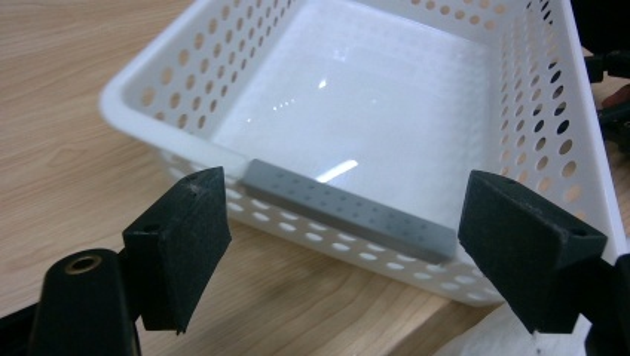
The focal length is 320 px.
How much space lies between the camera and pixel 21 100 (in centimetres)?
21.3

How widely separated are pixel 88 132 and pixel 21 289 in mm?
98

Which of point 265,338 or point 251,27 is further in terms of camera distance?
point 251,27

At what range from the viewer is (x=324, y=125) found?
0.789 feet

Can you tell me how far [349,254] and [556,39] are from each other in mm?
206

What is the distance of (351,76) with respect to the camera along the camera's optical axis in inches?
10.73

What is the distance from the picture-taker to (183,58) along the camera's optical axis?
0.168 meters

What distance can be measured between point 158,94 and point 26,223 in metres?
0.104

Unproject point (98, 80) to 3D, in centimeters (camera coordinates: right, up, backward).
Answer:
(-15.5, 7.0, -22.9)

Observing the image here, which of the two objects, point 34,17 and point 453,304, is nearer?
point 453,304

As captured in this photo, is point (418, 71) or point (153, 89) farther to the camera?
point (418, 71)

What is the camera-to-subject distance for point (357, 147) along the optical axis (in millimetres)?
235

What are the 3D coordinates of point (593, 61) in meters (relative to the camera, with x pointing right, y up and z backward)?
(0.238, 0.100, -0.274)

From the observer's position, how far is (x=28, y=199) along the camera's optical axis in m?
0.180

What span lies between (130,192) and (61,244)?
0.042m

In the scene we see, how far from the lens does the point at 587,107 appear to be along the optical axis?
0.553 feet

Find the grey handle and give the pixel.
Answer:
(349, 209)

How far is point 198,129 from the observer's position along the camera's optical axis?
7.87 inches
